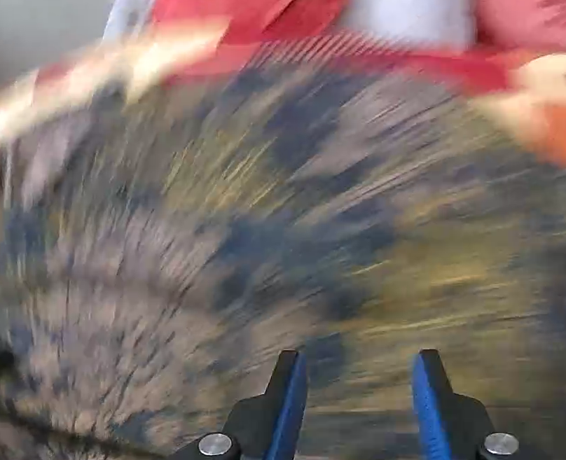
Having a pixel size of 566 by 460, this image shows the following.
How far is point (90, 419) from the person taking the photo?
0.18m

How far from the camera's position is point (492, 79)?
292 mm

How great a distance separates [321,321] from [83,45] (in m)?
1.51

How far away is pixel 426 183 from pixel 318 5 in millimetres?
509

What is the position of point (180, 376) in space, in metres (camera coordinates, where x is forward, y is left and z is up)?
(0.182, 0.048, -0.064)

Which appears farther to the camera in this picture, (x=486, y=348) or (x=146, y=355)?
(x=146, y=355)

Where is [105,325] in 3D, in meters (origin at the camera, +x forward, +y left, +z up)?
(0.212, 0.096, -0.048)

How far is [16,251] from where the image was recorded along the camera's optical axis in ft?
0.84

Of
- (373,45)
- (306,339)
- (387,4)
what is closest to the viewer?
(306,339)

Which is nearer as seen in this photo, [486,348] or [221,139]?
[486,348]

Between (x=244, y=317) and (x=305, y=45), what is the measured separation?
1.068 ft

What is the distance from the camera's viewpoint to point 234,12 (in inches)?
25.07

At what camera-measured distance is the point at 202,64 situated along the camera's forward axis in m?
0.41

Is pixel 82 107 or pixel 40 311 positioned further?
pixel 82 107

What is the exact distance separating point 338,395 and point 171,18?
767mm

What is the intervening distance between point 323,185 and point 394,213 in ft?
0.13

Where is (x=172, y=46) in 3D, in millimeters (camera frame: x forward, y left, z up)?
(480, 141, 220)

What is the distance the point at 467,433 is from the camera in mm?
73

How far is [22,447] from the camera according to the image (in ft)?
0.56

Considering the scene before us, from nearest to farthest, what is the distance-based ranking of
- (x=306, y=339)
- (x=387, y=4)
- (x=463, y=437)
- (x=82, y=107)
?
(x=463, y=437) → (x=306, y=339) → (x=82, y=107) → (x=387, y=4)

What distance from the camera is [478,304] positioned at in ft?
0.54

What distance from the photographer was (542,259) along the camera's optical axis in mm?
161

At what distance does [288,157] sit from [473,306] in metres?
0.12
